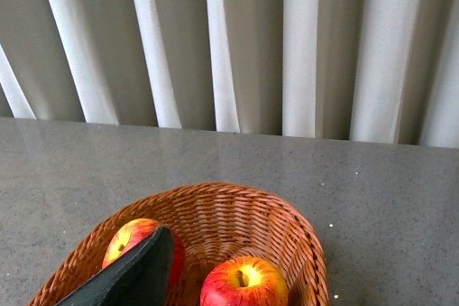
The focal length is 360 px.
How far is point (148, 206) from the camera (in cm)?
40.6
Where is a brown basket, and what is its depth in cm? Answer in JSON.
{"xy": [224, 221], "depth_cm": 43.2}
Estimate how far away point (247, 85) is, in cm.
64.5
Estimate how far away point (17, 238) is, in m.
0.459
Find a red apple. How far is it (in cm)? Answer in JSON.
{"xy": [243, 292], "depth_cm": 28.0}
